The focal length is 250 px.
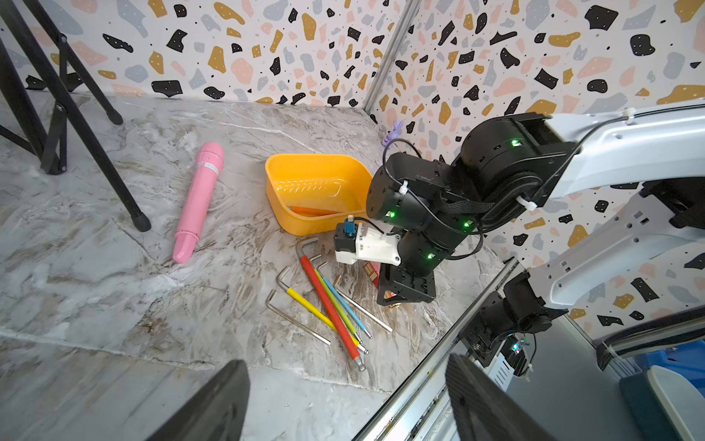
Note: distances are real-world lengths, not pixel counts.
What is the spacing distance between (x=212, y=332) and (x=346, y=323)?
7.66 inches

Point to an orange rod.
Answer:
(312,210)

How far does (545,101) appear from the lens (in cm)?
60.9

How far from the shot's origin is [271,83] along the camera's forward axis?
67.5 centimetres

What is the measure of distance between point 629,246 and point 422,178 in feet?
1.054

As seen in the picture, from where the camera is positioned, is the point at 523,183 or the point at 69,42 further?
the point at 69,42

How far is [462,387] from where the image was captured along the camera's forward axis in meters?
0.081

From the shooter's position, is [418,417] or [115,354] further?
[418,417]

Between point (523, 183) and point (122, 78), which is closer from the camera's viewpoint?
point (523, 183)

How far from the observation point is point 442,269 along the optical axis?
593mm

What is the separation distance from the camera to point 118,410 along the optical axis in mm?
250

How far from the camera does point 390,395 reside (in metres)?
0.373

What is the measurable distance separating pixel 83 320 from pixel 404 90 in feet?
3.102

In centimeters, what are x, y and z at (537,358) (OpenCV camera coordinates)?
(42.0, 27.5, 54.8)

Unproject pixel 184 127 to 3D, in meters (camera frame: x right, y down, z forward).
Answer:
(-0.340, -0.191, 0.508)

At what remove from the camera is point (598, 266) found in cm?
35.6

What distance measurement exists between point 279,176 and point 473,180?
1.305 feet

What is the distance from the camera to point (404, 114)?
2.935 ft
